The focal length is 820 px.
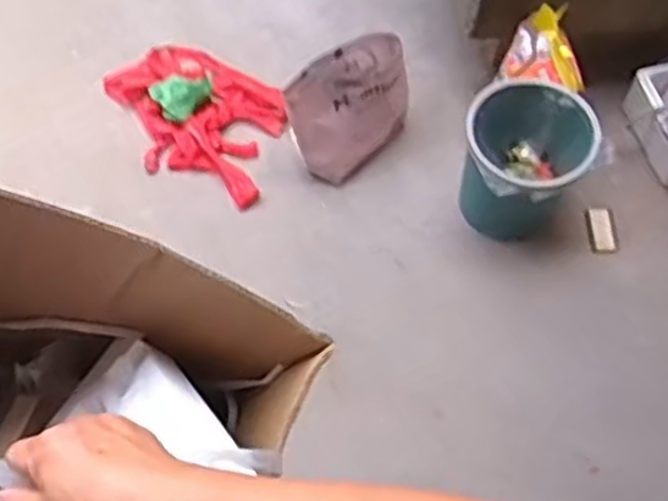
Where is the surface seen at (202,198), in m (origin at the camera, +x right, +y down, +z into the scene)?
(-0.282, -0.111, 1.746)

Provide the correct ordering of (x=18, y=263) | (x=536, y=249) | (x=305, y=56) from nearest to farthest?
(x=18, y=263)
(x=536, y=249)
(x=305, y=56)

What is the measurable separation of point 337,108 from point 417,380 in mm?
575

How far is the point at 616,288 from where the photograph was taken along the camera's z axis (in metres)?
1.730

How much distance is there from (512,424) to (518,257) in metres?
0.362

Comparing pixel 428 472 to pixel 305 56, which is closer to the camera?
pixel 428 472

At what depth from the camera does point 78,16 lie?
198.2 cm

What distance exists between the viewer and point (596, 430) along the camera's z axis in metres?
1.591

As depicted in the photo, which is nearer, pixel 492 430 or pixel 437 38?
pixel 492 430

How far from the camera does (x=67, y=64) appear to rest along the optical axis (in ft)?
6.339

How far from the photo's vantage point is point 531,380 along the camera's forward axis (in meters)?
1.629

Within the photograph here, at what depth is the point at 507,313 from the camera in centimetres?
168.8

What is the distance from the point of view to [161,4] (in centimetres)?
200.1

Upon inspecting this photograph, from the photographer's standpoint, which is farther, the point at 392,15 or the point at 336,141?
the point at 392,15

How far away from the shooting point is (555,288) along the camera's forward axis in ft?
5.653

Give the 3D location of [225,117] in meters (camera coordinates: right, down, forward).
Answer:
(-0.245, -0.299, 1.851)

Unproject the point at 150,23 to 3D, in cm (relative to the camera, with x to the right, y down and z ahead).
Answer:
(-44.1, -54.4, 197.9)

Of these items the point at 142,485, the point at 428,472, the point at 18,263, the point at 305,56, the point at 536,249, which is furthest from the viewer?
the point at 305,56

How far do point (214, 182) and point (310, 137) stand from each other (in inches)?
9.14

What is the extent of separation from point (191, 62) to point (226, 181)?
334 millimetres

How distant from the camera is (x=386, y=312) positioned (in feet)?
5.428

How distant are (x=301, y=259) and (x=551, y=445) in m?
0.617

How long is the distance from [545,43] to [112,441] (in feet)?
4.751
